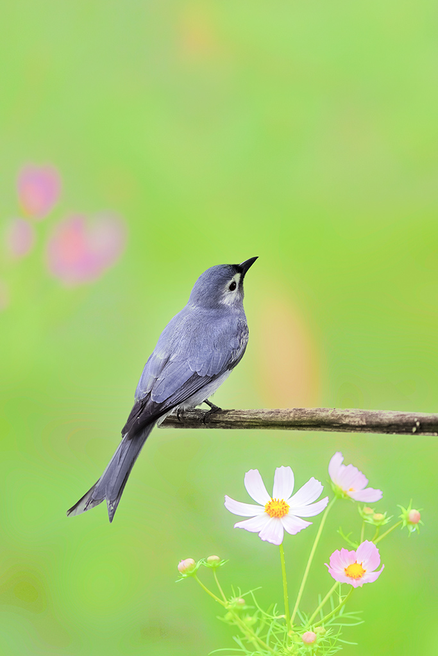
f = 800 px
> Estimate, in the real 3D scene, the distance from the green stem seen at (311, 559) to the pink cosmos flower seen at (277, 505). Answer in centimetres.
My estimate is 4.6 cm.
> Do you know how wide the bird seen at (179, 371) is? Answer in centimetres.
Roughly 8.0 cm.
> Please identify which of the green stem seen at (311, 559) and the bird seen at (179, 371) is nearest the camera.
The nearer one is the green stem.
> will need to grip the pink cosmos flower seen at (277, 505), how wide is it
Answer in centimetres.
That'd be about 7.0 cm.
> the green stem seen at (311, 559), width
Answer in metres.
Around 0.003 m across.
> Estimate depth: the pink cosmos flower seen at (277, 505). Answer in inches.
It's roughly 22.5 in from the lens.
